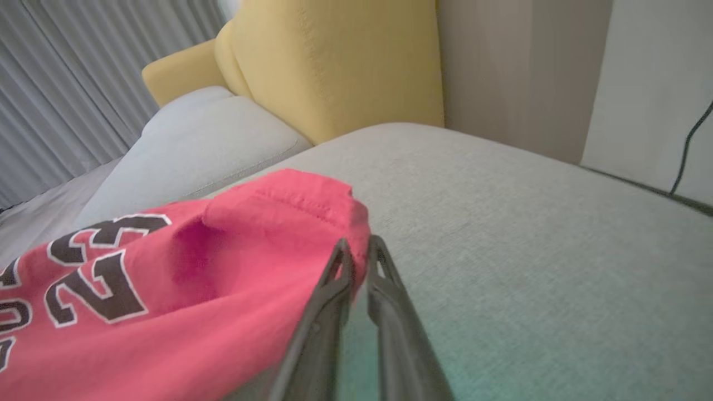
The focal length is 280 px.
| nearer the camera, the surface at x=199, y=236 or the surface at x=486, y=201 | surface at x=199, y=236 |
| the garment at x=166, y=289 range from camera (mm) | 152 |
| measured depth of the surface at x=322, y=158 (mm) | 380 |
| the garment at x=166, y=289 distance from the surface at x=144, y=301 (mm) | 18 |
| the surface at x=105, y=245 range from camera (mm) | 178 |
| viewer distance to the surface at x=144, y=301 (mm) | 155 |
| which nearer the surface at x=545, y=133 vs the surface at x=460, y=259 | surface at x=460, y=259 |
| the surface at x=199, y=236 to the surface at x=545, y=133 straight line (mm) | 677 |
